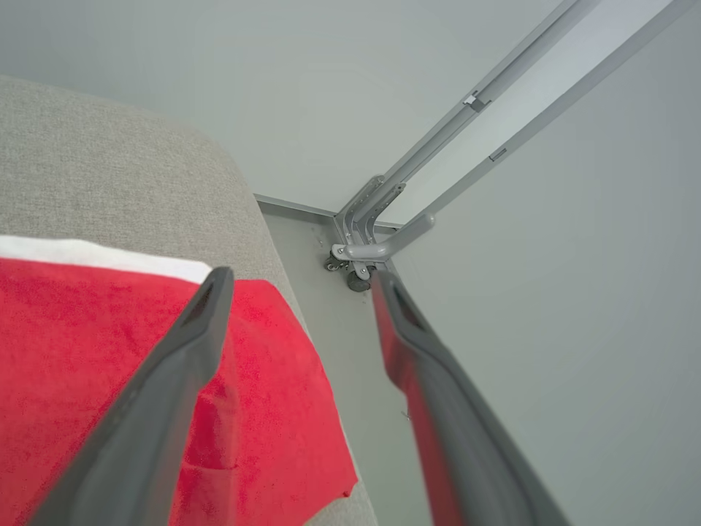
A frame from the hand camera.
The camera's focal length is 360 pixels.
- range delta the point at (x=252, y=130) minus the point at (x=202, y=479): 50 cm
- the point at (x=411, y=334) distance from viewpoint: 8 cm
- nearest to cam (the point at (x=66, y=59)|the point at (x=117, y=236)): The point at (x=117, y=236)
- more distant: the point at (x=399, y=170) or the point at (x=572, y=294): The point at (x=399, y=170)
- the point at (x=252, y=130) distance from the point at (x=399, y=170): 42 cm
